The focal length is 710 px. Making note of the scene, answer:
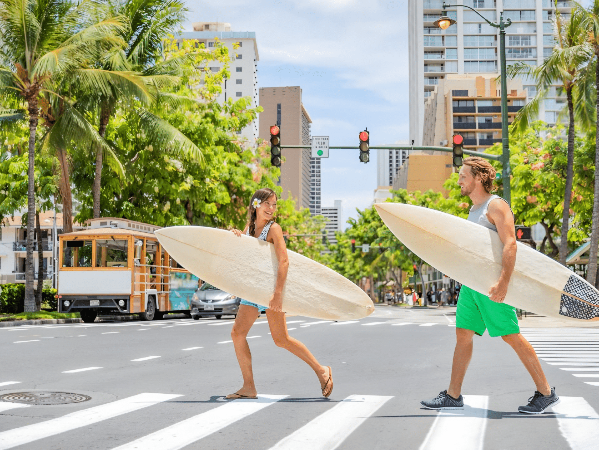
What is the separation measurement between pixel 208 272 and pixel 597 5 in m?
21.7

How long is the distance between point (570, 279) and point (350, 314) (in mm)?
1725

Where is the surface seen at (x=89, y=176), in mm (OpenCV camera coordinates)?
(-8370, -1927, 28271)

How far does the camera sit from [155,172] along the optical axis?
2783 centimetres

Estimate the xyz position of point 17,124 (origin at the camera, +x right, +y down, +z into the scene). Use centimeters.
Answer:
(-941, -336, 2358)

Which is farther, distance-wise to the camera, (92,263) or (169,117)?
(169,117)

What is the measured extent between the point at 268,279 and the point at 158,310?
1849 cm

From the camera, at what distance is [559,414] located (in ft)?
18.5

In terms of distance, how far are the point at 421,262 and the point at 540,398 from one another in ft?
175

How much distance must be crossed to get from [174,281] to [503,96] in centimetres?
1221

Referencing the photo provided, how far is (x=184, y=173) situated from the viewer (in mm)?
28077

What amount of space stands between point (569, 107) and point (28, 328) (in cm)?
2003

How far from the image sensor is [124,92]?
23325 mm

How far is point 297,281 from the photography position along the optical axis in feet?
19.1

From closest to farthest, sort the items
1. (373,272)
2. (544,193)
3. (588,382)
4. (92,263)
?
(588,382)
(92,263)
(544,193)
(373,272)

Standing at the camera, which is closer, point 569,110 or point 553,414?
point 553,414

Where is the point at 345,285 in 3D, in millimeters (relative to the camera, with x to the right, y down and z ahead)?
(384, 502, 5944)

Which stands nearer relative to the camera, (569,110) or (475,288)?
(475,288)

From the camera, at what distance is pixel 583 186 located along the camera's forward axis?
29.0 m

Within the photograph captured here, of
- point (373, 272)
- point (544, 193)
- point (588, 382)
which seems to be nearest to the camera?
point (588, 382)

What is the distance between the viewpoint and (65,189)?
80.0 ft

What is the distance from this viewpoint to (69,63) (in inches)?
833

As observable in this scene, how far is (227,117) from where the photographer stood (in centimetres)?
3132
